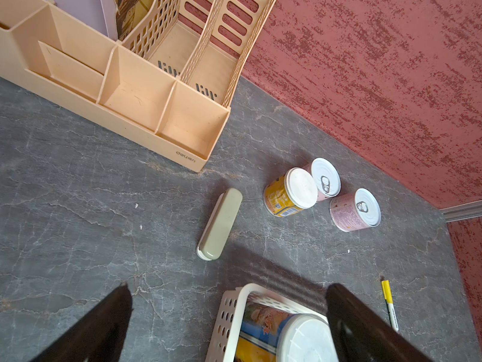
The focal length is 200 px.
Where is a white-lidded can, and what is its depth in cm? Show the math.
Location: (354, 209)
Endpoints: (333, 219), (378, 203)
Apparent size = √((378 - 333)² + (219 - 203)²) = 48 px
Actual size ≈ 9.7 cm
Distance from the camera = focal length · actual size / apparent size = 200 · 9.7 / 48 = 40.4 cm
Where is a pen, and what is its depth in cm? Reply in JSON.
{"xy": [386, 289], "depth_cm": 43.0}
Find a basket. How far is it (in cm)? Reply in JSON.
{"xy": [258, 290], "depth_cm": 23.2}
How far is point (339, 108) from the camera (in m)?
0.530
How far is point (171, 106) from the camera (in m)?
0.311
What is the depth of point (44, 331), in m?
0.209
